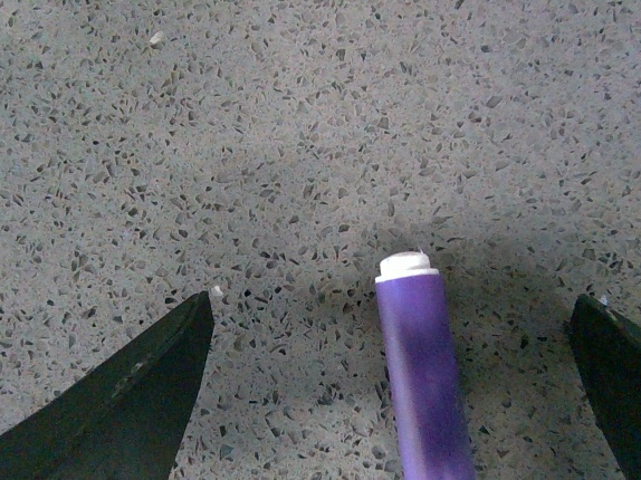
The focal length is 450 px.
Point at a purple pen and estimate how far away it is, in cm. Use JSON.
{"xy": [432, 435], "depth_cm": 9.6}
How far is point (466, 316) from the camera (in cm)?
11.0
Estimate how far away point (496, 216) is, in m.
0.114
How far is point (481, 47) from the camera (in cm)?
12.6
